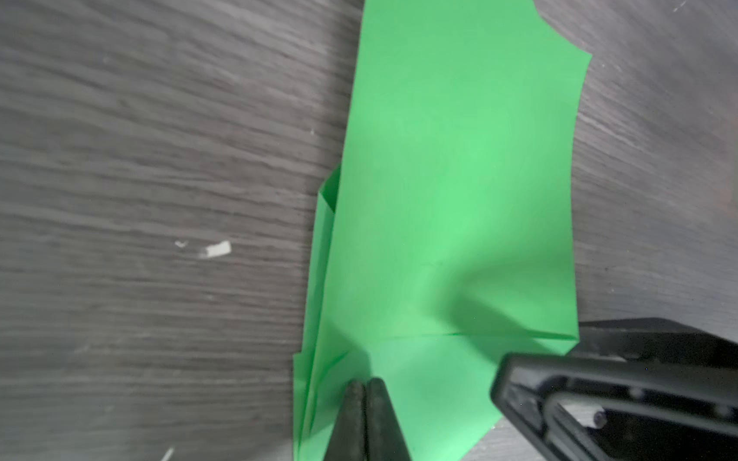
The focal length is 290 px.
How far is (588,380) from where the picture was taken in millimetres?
82

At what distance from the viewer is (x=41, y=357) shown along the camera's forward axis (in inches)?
2.50

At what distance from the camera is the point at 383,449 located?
0.065 m

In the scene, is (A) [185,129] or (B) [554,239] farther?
(B) [554,239]

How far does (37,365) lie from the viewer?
64 millimetres

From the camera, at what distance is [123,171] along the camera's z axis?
0.064 meters

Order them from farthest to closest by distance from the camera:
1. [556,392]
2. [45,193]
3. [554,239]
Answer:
[554,239]
[556,392]
[45,193]

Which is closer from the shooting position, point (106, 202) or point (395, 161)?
point (106, 202)

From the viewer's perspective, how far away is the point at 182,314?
7.3 centimetres

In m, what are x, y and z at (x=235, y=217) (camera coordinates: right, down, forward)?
(-0.035, -0.003, 0.075)

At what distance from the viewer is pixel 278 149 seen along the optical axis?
0.076 m

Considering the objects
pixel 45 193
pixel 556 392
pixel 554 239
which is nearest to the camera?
pixel 45 193

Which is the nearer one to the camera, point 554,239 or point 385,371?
point 385,371

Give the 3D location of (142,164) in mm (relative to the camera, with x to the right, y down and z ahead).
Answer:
(-52, -14, 65)

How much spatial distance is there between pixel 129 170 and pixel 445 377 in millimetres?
111

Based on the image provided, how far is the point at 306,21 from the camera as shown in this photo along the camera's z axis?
2.91 inches

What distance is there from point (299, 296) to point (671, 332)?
130 millimetres

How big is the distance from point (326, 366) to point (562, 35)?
0.134 metres

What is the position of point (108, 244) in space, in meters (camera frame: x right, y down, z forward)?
(-0.060, 0.003, 0.065)

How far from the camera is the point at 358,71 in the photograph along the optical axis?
0.262ft

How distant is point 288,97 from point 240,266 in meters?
0.044

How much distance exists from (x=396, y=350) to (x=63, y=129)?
101 mm

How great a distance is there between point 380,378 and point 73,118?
98mm
